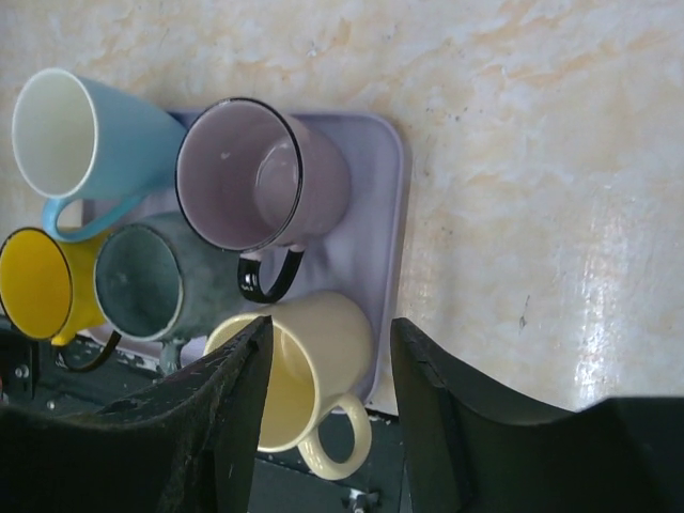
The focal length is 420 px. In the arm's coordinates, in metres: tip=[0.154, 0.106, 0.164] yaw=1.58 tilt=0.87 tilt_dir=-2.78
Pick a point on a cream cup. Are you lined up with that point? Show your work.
Cream cup: at (321, 353)
Where the gripper would land if lowered vertically: (419, 273)
Offset right in the picture ≈ -0.037 m
Offset up in the picture ≈ -0.038 m
Picture right, in the arm's axes = (cos(yaw), sin(yaw)) = (cos(1.58), sin(1.58)) = (-0.009, 1.000)
Picture up, in the arm's axes = (-sin(yaw), cos(yaw)) = (-1.000, -0.009)
Move = offset right · picture right + offset up · picture up = -0.037 · (-0.009, 1.000) + (-0.038) · (-1.000, -0.009) = (0.038, -0.037) m
Target = tip + move = (0.154, 0.106) + (0.038, -0.037) = (0.192, 0.069) m
Distance to move = √(0.038² + (-0.037)²) = 0.053 m
Lined up (within 0.02 m)? 0.053 ≥ 0.02, so no
